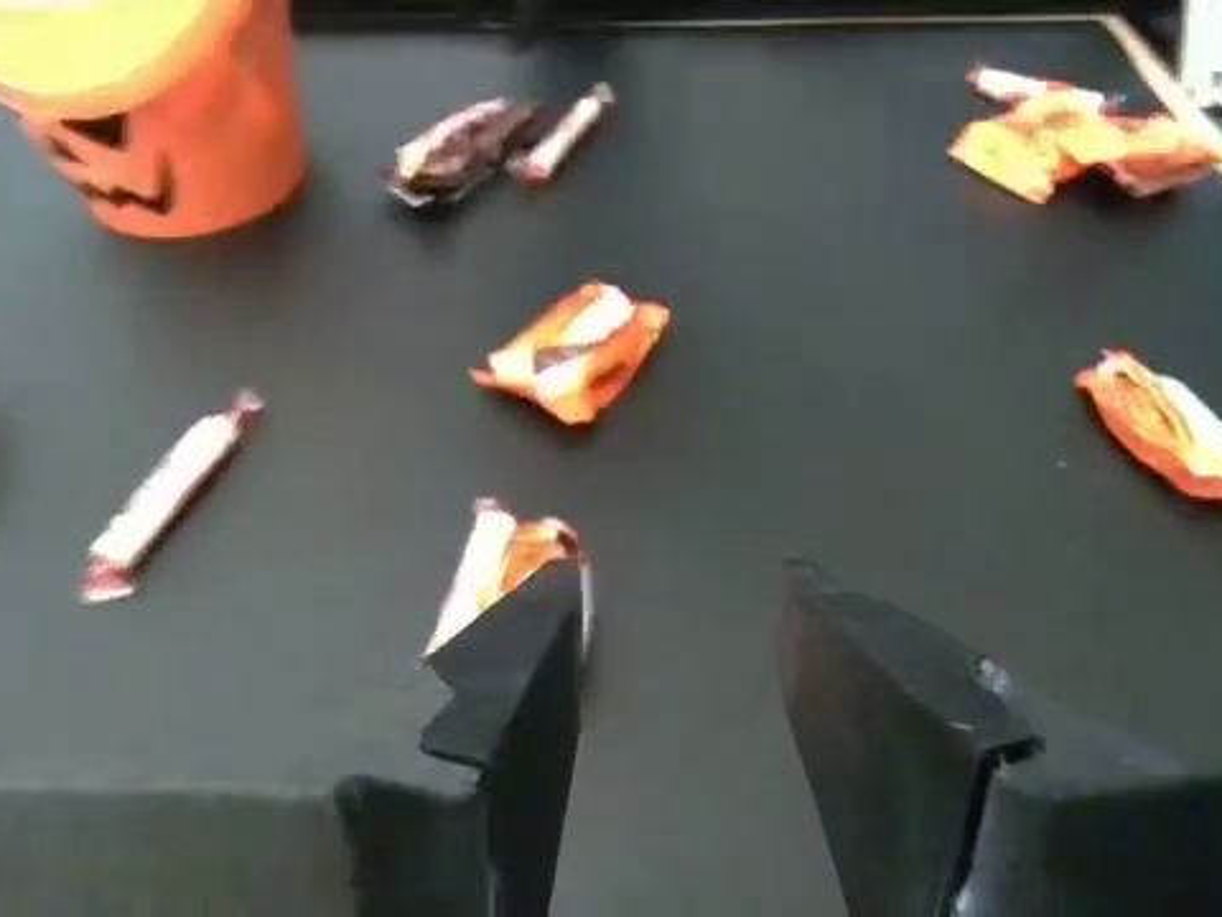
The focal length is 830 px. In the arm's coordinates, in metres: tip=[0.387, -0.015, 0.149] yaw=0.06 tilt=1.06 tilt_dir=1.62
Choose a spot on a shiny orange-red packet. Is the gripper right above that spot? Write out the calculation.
Shiny orange-red packet: pixel (574, 357)
Spot straight below the gripper: (637, 897)
Offset right in the image ≈ -0.020 m
Offset up in the image ≈ 0.183 m
Image right, in the arm's axes = (cos(yaw), sin(yaw)) = (cos(0.06), sin(0.06)) = (0.998, 0.060)
Image up, in the arm's axes = (-sin(yaw), cos(yaw)) = (-0.060, 0.998)
Move = offset right × image right + offset up × image up = -0.020 × (0.998, 0.060) + 0.183 × (-0.060, 0.998) = (-0.031, 0.181) m
Goal = tip + move = (0.387, -0.015) + (-0.031, 0.181) = (0.356, 0.166) m
Length of the move = √((-0.031)² + 0.181²) = 0.184 m
Lined up (within 0.02 m)? 0.184 ≥ 0.02, so no
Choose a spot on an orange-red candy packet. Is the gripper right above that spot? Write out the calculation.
Orange-red candy packet: pixel (1167, 429)
Spot straight below the gripper: (637, 897)
Offset right in the image ≈ 0.203 m
Offset up in the image ≈ 0.153 m
Image right, in the arm's axes = (cos(yaw), sin(yaw)) = (cos(0.06), sin(0.06)) = (0.998, 0.060)
Image up, in the arm's axes = (-sin(yaw), cos(yaw)) = (-0.060, 0.998)
Move = offset right × image right + offset up × image up = 0.203 × (0.998, 0.060) + 0.153 × (-0.060, 0.998) = (0.193, 0.165) m
Goal = tip + move = (0.387, -0.015) + (0.193, 0.165) = (0.580, 0.150) m
Length of the move = √(0.193² + 0.165²) = 0.254 m
Lined up (within 0.02 m)? 0.254 ≥ 0.02, so no
